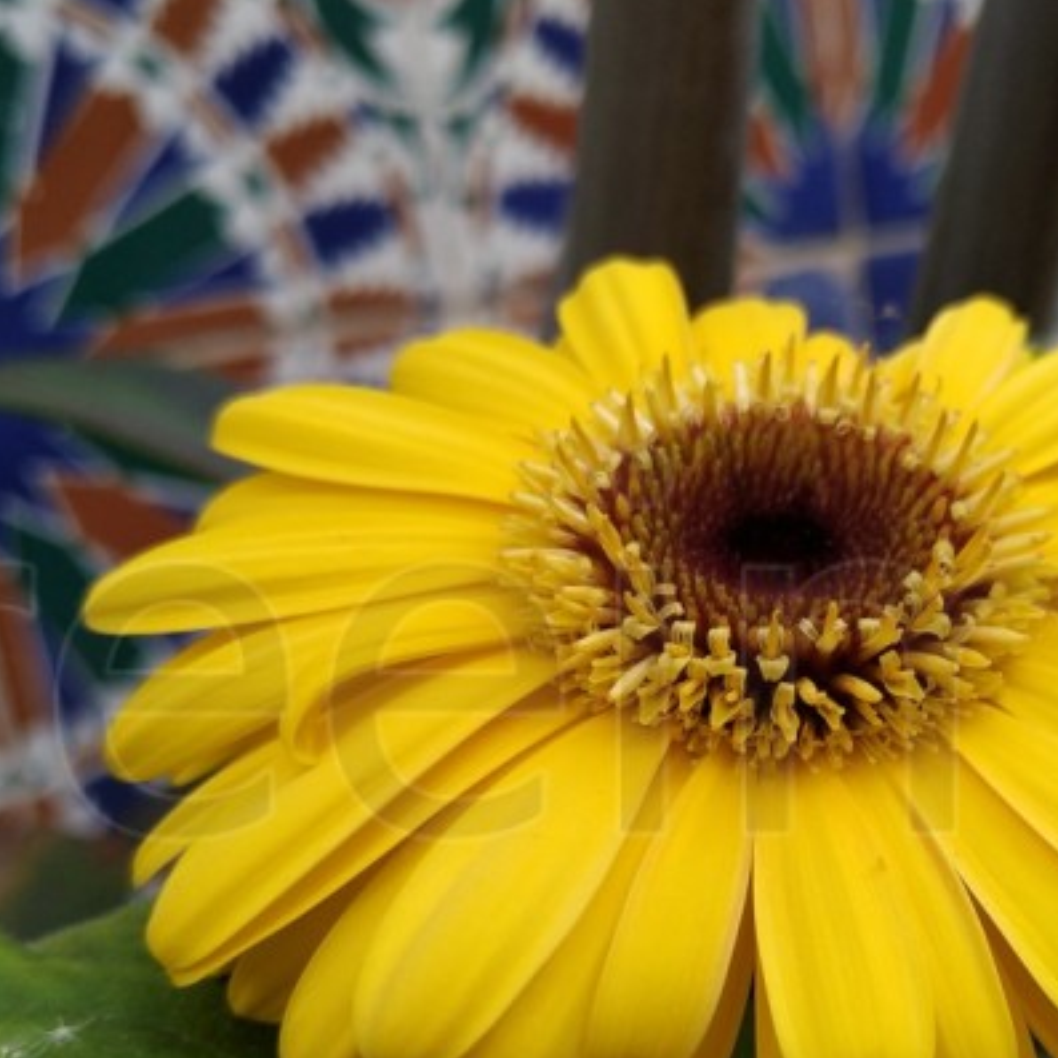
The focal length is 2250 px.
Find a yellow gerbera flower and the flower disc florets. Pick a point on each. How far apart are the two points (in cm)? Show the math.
Yellow gerbera flower: at (750, 744), depth ≈ 16.0 cm
Flower disc florets: at (779, 558), depth ≈ 17.9 cm
Gap across the image ≈ 1.5 cm
Depth gap = 17.9 - 16.0 = 1.9 cm
Straight-line distance = √(gap across the image² + depth gap²) = √(1.5² + 1.9²) = 2.4 cm
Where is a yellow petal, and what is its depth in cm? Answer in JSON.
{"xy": [297, 568], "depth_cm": 16.5}
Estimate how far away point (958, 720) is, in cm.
16.4
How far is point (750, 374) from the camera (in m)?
0.186
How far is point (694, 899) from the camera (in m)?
0.147
